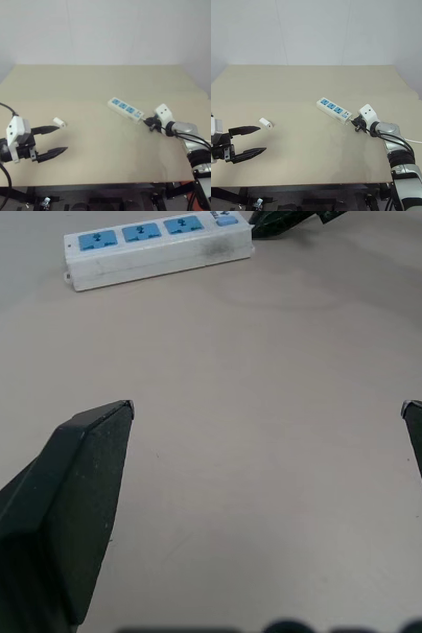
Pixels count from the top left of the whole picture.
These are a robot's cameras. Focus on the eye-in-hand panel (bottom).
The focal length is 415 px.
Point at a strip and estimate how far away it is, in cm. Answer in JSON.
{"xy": [159, 241], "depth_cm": 36.5}
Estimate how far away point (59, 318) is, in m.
0.338
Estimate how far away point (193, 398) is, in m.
0.274
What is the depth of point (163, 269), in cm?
37.8
